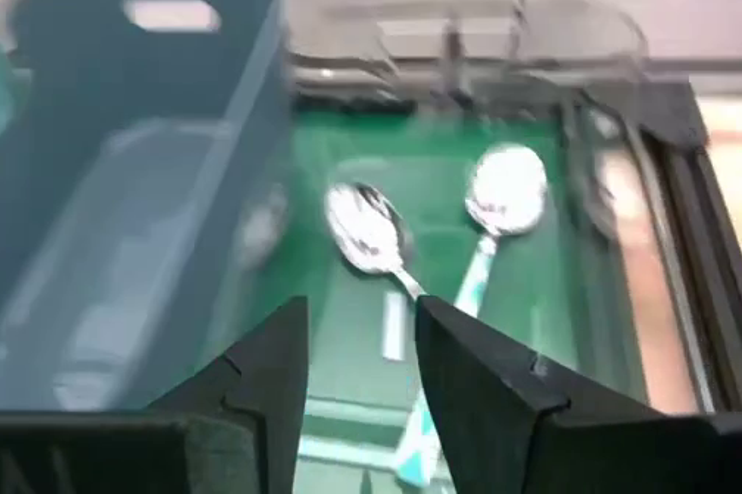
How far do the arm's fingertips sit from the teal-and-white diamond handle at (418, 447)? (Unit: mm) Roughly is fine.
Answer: Close to 137 millimeters.
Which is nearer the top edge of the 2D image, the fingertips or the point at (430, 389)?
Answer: The fingertips are closer to the top edge than the point at (430, 389).
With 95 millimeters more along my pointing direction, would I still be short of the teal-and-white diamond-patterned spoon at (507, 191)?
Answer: Yes.
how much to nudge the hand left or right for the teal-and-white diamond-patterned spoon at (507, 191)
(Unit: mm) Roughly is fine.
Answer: Probably 101 millimeters to the right.
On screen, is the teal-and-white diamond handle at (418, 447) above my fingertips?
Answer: No.
